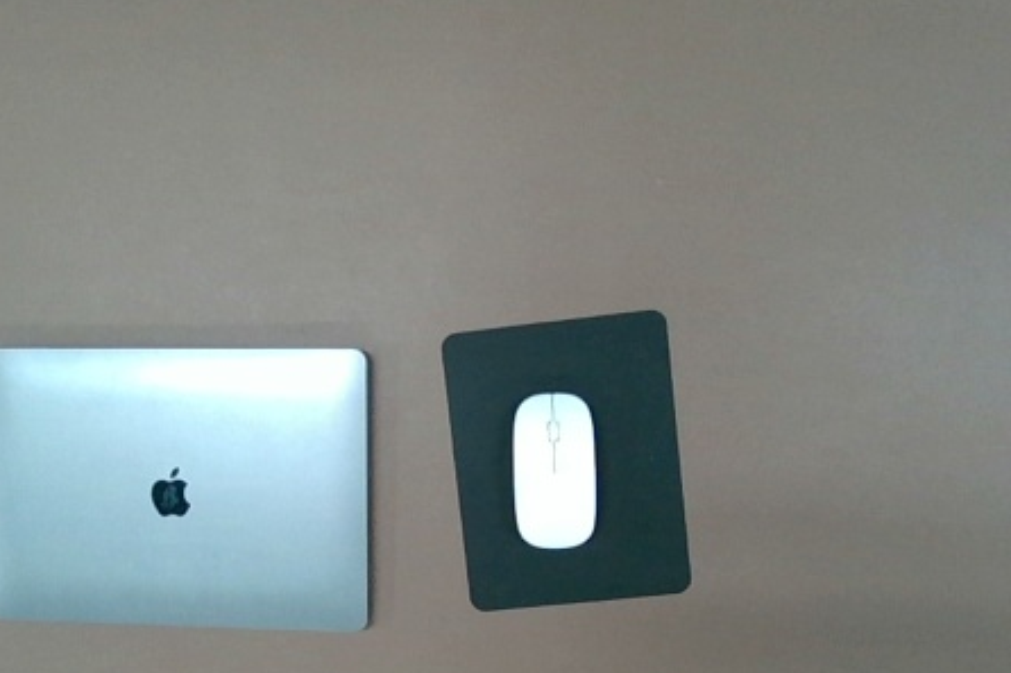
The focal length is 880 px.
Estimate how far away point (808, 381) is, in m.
0.634
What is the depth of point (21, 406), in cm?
67.0
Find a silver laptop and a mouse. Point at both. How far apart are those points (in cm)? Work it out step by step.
Silver laptop: pixel (182, 488), depth ~ 66.3 cm
Mouse: pixel (554, 454), depth ~ 63.3 cm
Gap across the image ~ 27.9 cm
Depth gap = 66.3 - 63.3 = 3.0 cm
Distance = sqrt(gap across the image**2 + depth gap**2) = sqrt(27.9**2 + 3.0**2) = 28.1 cm
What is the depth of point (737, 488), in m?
0.644
